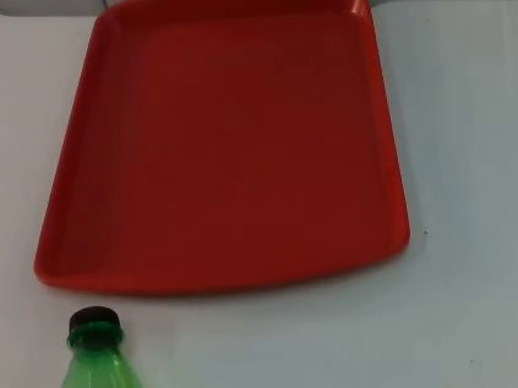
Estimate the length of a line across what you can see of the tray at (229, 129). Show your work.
True size: about 26.0 cm
Edges: (62, 153), (389, 112)
Size in pixels = sqrt((389 - 62)^2 + (153 - 112)^2) = 330 px
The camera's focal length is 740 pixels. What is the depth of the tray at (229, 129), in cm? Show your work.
Distance from the camera = focal length * true size / size in pixels = 740 * 26.0 / 330 = 58.3 cm
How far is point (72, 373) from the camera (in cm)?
42.5
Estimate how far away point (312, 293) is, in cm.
50.1
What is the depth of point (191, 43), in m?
0.70
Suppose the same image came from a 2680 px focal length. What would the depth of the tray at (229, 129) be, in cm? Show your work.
Distance from the camera = focal length * true size / size in pixels = 2680 * 26.0 / 330 = 211.2 cm
